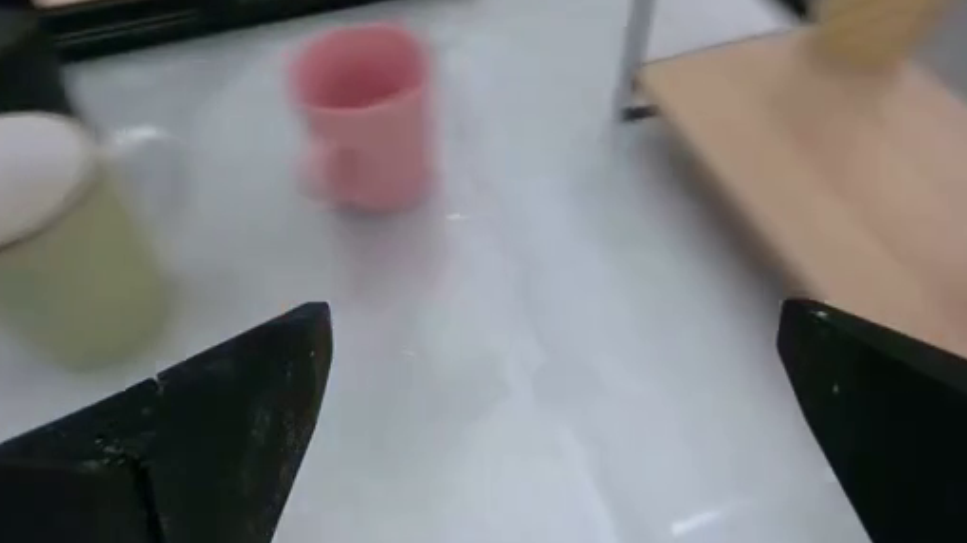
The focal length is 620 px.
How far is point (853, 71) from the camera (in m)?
0.433
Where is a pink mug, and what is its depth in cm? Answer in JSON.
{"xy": [365, 114], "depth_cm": 34.0}
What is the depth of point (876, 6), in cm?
39.2
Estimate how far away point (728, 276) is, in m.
0.381
